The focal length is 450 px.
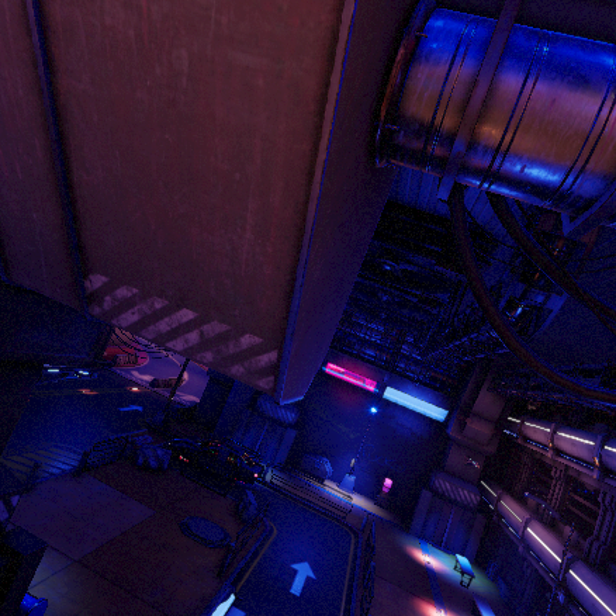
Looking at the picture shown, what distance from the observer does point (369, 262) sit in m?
16.3

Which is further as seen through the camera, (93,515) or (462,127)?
(93,515)

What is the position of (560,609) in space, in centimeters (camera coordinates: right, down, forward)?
(1048, 1243, 1967)

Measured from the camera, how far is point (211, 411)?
3451 cm

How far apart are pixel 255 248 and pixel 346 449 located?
31.8m

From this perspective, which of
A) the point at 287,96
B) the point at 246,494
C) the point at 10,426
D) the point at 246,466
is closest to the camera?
the point at 287,96

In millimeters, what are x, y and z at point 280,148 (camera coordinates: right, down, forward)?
(-229, -1341, 3668)

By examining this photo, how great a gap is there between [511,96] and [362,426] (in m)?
31.8

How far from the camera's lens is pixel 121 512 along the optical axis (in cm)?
1725

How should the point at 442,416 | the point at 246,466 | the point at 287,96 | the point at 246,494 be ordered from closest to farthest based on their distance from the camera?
the point at 287,96, the point at 246,494, the point at 246,466, the point at 442,416

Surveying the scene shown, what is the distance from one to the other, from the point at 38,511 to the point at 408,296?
14.8 m

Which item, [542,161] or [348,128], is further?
[542,161]

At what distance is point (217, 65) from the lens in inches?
137

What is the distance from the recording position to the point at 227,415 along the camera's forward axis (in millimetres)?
31811

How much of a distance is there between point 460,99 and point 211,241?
113 inches

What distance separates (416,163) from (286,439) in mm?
27999

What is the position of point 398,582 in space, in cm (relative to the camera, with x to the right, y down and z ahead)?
(409, 1230, 2128)

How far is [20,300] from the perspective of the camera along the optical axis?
6974 millimetres

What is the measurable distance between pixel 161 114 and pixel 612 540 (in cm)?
2098

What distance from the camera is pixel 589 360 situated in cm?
2196

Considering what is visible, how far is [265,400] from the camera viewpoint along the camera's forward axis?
3222cm

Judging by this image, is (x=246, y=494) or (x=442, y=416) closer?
(x=246, y=494)

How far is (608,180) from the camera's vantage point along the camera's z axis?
14.1 ft
